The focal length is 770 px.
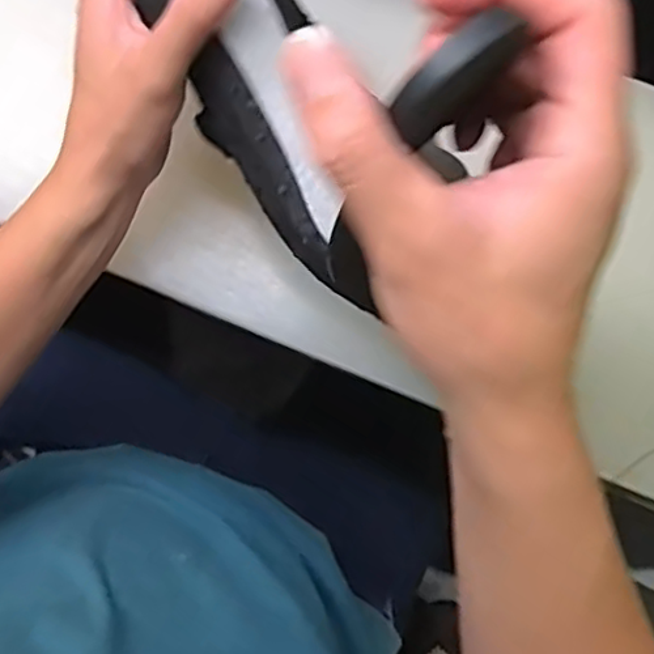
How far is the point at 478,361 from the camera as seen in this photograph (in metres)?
0.239

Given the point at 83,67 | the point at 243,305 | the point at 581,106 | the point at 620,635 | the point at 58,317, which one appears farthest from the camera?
the point at 243,305

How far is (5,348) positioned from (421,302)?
257mm

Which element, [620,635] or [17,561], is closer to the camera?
[620,635]

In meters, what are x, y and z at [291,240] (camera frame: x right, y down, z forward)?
(-0.019, -0.046, 0.394)

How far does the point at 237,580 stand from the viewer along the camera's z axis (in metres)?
0.427

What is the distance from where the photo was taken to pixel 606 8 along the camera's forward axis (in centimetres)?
21.4

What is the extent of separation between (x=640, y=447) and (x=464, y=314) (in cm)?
27.9

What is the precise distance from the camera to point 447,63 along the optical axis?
20.0cm

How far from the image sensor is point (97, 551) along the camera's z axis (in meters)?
0.426

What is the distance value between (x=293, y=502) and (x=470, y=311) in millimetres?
532

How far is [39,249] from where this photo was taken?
377 mm

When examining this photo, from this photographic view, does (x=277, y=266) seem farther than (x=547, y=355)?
Yes

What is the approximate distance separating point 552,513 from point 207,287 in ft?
0.804

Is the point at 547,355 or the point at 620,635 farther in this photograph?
the point at 620,635

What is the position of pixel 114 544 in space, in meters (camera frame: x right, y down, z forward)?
(-0.116, 0.115, 0.432)

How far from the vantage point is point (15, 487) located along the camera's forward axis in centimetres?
52.5

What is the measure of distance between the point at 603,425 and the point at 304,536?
0.649 ft

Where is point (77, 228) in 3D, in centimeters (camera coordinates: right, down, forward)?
(-12.6, -5.0, 37.6)

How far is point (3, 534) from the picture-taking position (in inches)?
18.28

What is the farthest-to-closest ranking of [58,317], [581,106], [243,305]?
[243,305]
[58,317]
[581,106]

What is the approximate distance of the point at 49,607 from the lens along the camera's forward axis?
0.371 metres

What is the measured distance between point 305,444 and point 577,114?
550 millimetres
